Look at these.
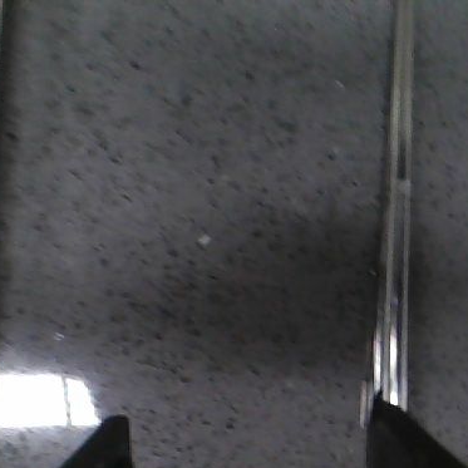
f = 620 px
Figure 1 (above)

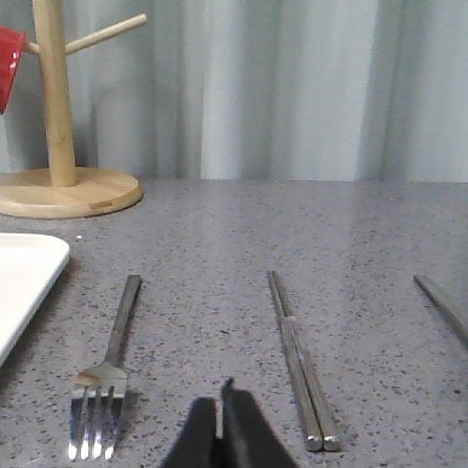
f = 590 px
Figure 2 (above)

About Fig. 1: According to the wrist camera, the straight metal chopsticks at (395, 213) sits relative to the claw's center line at 13 millimetres up.
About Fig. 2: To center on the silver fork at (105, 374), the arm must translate left.
